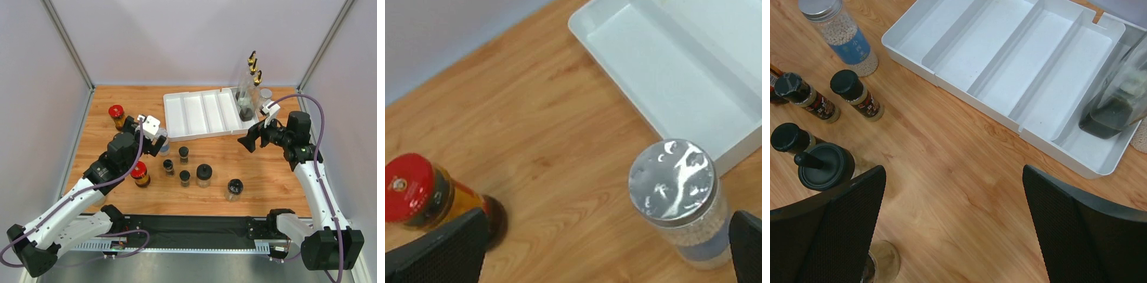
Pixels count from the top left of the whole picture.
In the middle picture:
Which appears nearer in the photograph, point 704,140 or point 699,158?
point 699,158

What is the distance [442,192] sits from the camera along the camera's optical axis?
392 mm

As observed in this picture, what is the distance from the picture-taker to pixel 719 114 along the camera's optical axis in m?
0.428

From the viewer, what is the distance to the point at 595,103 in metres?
0.510

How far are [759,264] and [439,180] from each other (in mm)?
325

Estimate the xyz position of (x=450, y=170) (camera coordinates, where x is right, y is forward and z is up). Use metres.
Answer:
(-0.158, 0.560, -0.039)

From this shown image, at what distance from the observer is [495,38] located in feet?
2.117

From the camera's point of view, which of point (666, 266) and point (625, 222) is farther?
point (625, 222)

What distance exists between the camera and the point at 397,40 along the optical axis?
62.5 centimetres

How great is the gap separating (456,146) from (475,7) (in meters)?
0.203

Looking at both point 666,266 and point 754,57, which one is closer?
point 666,266

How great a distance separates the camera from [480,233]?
0.144m

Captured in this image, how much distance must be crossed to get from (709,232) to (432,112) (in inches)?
18.42

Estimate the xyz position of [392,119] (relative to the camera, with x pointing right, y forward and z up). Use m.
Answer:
(-0.269, 0.659, 0.031)

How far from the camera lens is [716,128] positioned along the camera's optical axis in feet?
1.386

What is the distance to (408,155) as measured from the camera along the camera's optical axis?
1.308ft

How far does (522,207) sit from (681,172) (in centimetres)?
26.4
